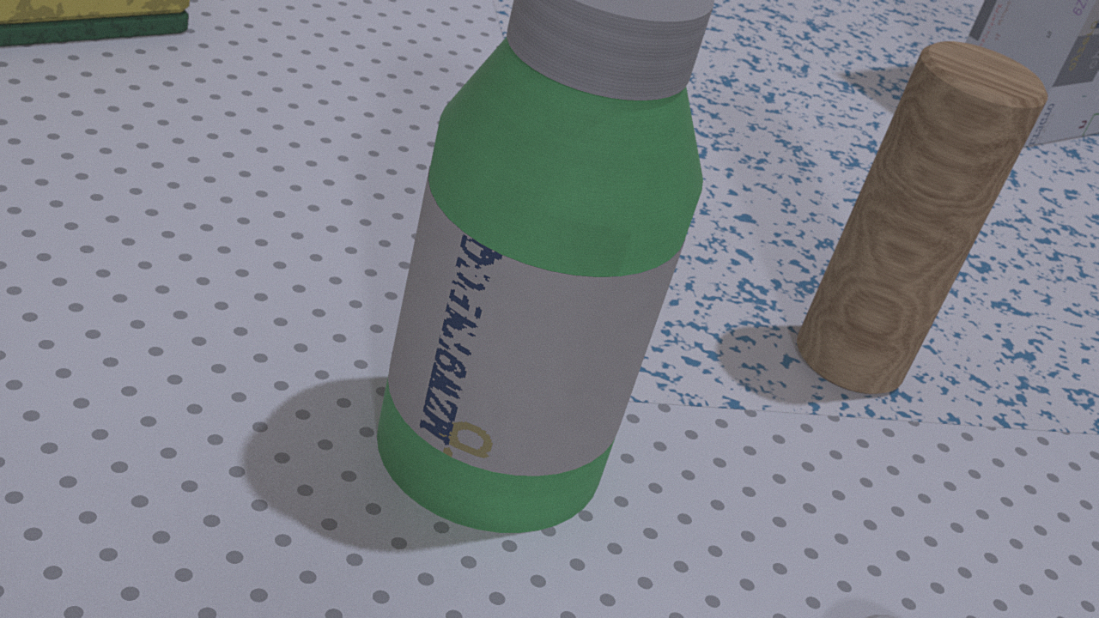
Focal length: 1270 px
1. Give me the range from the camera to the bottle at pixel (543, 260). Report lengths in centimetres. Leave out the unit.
19.9
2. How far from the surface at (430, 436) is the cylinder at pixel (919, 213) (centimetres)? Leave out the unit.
11.4
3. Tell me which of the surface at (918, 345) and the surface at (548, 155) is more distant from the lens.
surface at (918, 345)
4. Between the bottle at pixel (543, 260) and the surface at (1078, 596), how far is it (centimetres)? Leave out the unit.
13.9
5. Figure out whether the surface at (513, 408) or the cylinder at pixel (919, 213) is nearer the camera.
surface at (513, 408)
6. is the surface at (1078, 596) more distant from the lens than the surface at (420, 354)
yep
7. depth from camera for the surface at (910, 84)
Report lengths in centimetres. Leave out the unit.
26.3
